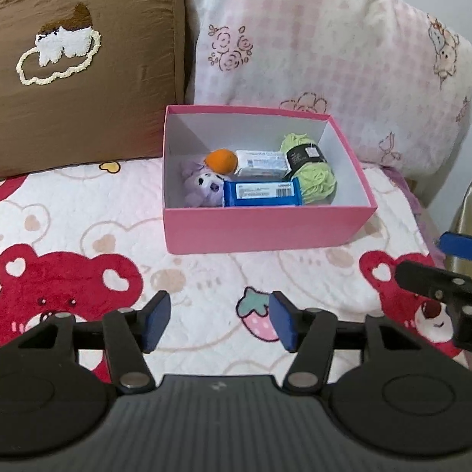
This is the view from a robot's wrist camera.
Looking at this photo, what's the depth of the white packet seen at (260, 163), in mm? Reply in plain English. The white packet seen at (260, 163) is at a depth of 430 mm.
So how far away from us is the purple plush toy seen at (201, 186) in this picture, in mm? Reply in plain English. From the lens, the purple plush toy seen at (201, 186) is about 417 mm away.
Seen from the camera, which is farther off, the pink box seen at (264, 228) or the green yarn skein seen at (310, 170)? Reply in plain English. Measured from the camera, the farther of the pink box seen at (264, 228) and the green yarn skein seen at (310, 170) is the green yarn skein.
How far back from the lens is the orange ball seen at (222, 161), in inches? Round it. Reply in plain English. In camera coordinates, the orange ball seen at (222, 161) has a depth of 17 in.
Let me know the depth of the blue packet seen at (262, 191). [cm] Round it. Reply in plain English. The blue packet seen at (262, 191) is at a depth of 42 cm.
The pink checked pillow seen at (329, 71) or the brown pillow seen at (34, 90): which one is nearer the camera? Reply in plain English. For the pink checked pillow seen at (329, 71) versus the brown pillow seen at (34, 90), closer to the camera is the brown pillow.
